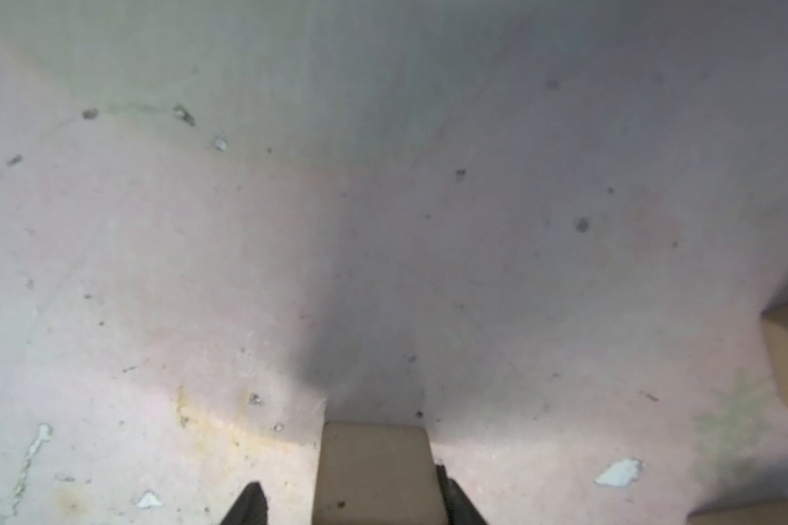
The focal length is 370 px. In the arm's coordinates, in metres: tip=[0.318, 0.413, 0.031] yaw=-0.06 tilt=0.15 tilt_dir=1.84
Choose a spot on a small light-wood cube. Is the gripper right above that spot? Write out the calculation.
Small light-wood cube: pixel (378, 511)
Spot straight below the gripper: (343, 493)
Gap right in the picture ≈ 0.008 m
Gap up in the picture ≈ 0.013 m, after correcting for the viewing angle (in raw pixels, the point is below the landing spot)
Picture right, in the arm's axes = (cos(yaw), sin(yaw)) = (cos(-0.06), sin(-0.06)) = (0.998, -0.060)
Picture up, in the arm's axes = (-sin(yaw), cos(yaw)) = (0.060, 0.998)
Move = gap right * picture right + gap up * picture up = 0.008 * (0.998, -0.060) + 0.013 * (0.060, 0.998) = (0.009, 0.012) m
Target = tip + move = (0.318, 0.413) + (0.009, 0.012) = (0.327, 0.425) m
Distance to move = sqrt(0.009^2 + 0.012^2) = 0.015 m
Lined up (within 0.02 m)? 0.015 < 0.02, so yes
